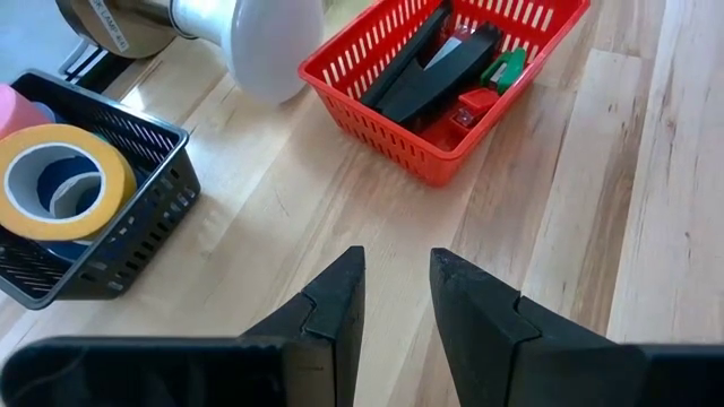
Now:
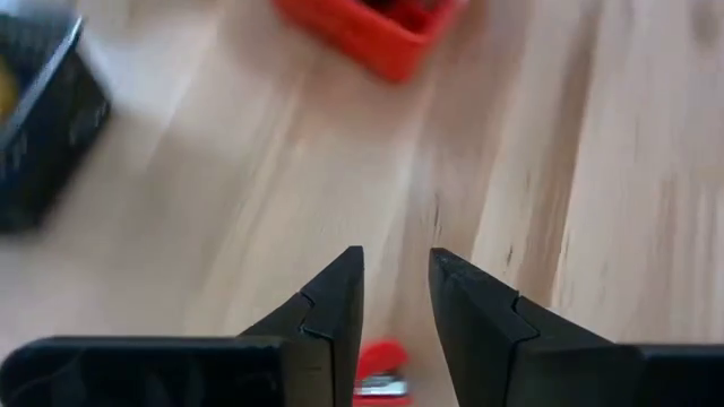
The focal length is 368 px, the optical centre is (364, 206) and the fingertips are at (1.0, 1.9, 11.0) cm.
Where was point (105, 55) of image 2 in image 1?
[202, 154]
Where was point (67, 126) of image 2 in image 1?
[165, 206]
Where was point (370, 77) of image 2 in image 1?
[412, 180]
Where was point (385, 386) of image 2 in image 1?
out of view
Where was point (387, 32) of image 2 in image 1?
[420, 147]
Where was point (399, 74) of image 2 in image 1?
[436, 180]
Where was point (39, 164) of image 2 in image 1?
[140, 234]
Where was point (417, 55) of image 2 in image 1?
[450, 167]
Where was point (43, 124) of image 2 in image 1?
[148, 205]
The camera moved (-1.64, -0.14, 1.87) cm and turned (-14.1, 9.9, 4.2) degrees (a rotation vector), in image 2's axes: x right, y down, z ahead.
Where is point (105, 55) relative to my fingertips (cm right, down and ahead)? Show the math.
Same point in image 1: (202, 154)
Lens distortion: small
With the camera's turn undone = (202, 154) rotated by (14.1, -9.9, -4.2) degrees = (96, 62)
Disparity in x = 96 - 105 = -9 px, too small to triangulate
Estimated depth: about 21.2 cm
Right of the camera: about -15.2 cm
Down from the camera: about -8.8 cm
Offset = (right, down, depth) - fingertips = (-15.2, -8.8, 21.2) - (1.0, 1.9, 11.0) = (-16.2, -10.7, 10.2) cm
Is that point where the fingertips would close? no
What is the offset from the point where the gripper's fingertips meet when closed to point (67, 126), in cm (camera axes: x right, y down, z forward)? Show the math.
Same point in image 1: (165, 206)
Lens distortion: small
With the camera's turn undone = (165, 206) rotated by (14.1, -9.9, -4.2) degrees = (63, 127)
Disparity in x = 63 - 67 = -4 px, too small to triangulate
Estimated depth: about 17.6 cm
Right of the camera: about -14.5 cm
Down from the camera: about -3.9 cm
Offset = (right, down, depth) - fingertips = (-14.5, -3.9, 17.6) - (1.0, 1.9, 11.0) = (-15.5, -5.8, 6.6) cm
Is that point where the fingertips would close? no
